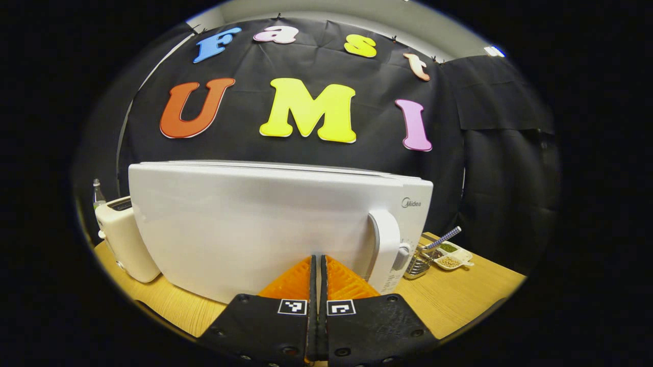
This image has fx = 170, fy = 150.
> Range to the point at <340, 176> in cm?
13.5 centimetres
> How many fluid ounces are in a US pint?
There are 16 US fluid ounces in a US pint.
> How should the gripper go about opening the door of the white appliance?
Grip the handle and pull gently.
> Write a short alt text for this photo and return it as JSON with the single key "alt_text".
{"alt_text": "Fisheye view of a gripper in front of a white appliance on a wooden table, with colourful letters on a black curtain behind"}
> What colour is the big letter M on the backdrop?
The letter M is yellow.
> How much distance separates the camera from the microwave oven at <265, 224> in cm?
12.5 centimetres
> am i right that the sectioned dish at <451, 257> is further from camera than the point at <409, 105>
No
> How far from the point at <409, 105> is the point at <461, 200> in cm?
58.6 centimetres
